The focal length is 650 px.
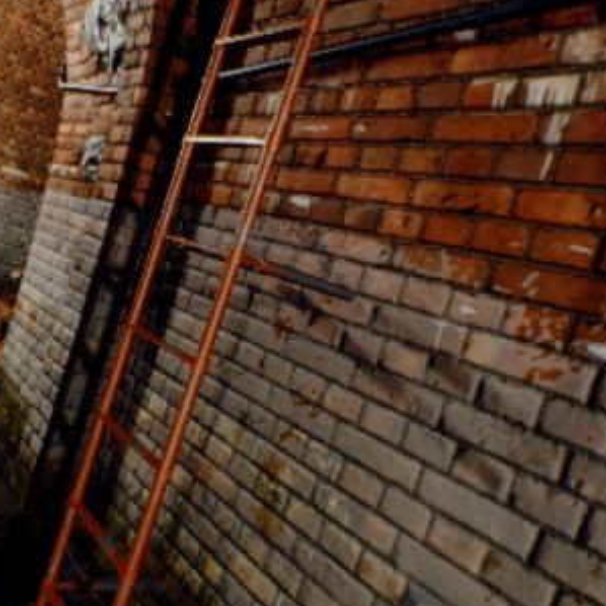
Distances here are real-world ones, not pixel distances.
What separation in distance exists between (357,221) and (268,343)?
52 centimetres

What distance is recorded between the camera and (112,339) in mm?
3053

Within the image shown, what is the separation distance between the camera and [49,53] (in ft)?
25.3

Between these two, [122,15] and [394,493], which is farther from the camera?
[122,15]

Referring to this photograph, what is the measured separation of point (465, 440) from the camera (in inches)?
67.3

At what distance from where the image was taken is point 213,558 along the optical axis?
7.36 feet

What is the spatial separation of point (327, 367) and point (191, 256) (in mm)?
956

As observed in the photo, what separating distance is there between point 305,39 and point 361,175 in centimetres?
52

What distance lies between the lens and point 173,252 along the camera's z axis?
9.37 ft

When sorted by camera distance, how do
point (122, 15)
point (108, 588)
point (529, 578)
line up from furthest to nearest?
point (122, 15) > point (108, 588) > point (529, 578)

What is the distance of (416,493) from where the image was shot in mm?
1770

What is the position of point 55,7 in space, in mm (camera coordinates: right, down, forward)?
(-2927, -3506, 7254)

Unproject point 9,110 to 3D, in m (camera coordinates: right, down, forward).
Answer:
(-3.84, -2.53, 7.89)

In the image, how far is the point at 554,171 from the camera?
169cm

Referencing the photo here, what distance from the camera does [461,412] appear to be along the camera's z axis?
1.73 m

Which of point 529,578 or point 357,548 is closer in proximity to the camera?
point 529,578

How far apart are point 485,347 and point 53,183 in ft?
10.9

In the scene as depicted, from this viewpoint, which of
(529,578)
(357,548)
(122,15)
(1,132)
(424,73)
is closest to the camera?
(529,578)

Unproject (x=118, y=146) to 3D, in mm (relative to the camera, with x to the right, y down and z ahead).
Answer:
(-882, -742, 2968)

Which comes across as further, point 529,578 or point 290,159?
point 290,159

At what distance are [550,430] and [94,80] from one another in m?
3.35

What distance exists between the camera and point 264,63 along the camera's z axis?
2458 millimetres

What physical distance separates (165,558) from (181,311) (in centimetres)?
99
